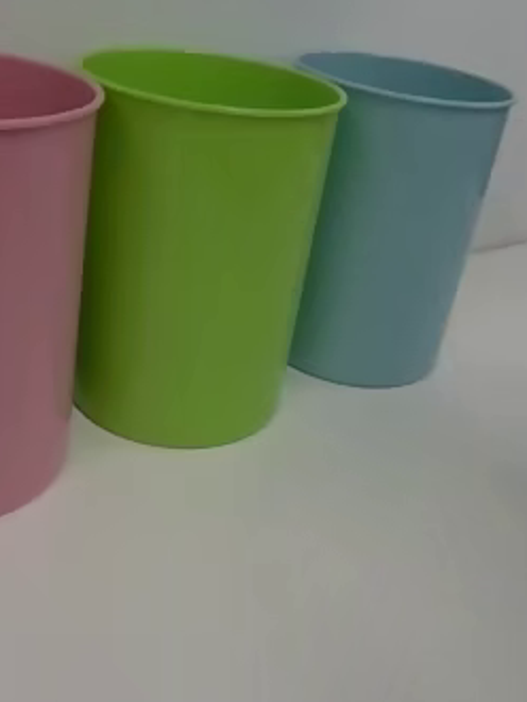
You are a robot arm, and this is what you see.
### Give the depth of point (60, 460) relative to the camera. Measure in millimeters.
Depth: 492 millimeters.

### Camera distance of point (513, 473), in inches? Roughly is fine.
22 inches.

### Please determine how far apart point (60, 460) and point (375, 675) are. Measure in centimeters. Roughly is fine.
Best guess: 21 centimeters.

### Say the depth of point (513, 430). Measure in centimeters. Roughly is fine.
Depth: 61 centimeters.

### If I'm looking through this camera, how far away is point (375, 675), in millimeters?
Maybe 401 millimeters.

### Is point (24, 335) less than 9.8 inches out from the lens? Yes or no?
no

